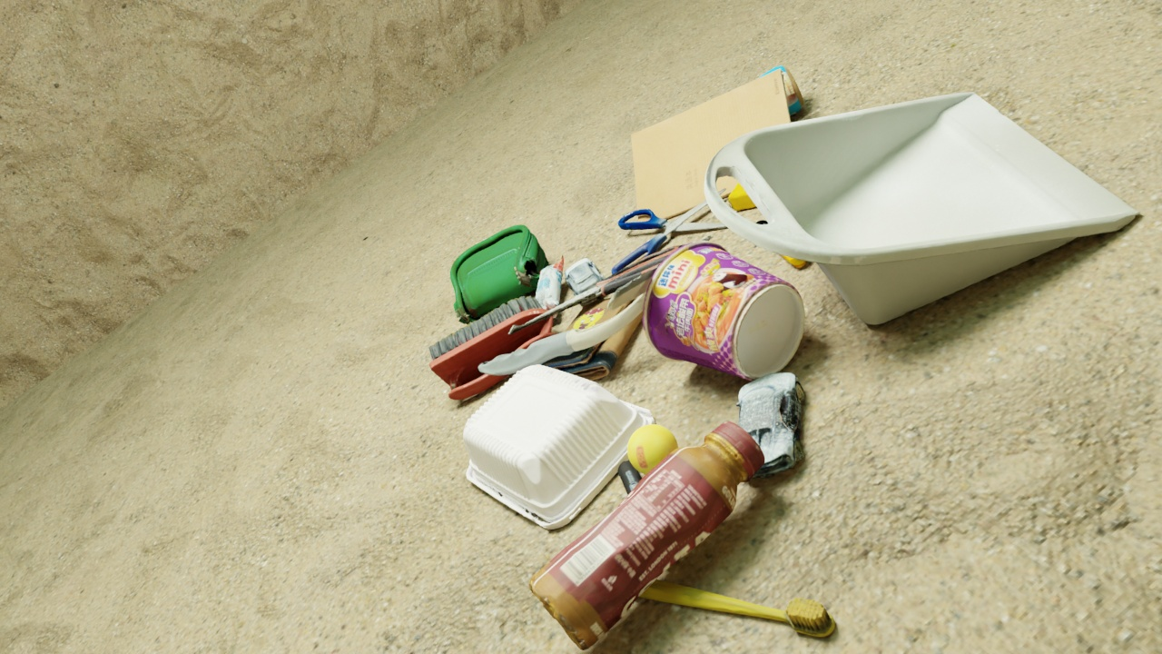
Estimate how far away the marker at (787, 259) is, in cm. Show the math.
Edge pixels: (756, 222), (805, 268)
Actual span across the view ≈ 6.7 cm
Span in pixels = √((805 - 756)² + (268 - 222)²) = 67 px
Focal length ≈ 830 px
Distance = focal length × actual span / span in pixels = 830 × 6.7 / 67 = 83.0 cm
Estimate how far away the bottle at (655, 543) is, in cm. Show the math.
Edge pixels: (554, 619), (753, 439)
Actual span across the view ≈ 17.8 cm
Span in pixels = √((753 - 554)² + (619 - 439)²) = 268 px
Distance = focal length × actual span / span in pixels = 830 × 17.8 / 268 = 55.1 cm
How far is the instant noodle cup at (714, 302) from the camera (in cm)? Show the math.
Edge pixels: (648, 289), (803, 332)
Actual span across the view ≈ 13.5 cm
Span in pixels = √((803 - 648)² + (332 - 289)²) = 161 px
Distance = focal length × actual span / span in pixels = 830 × 13.5 / 161 = 69.6 cm
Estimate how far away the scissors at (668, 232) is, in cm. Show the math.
Edge pixels: (611, 273), (725, 225)
Actual span across the view ≈ 14.7 cm
Span in pixels = √((725 - 611)² + (273 - 225)²) = 124 px
Distance = focal length × actual span / span in pixels = 830 × 14.7 / 124 = 98.4 cm
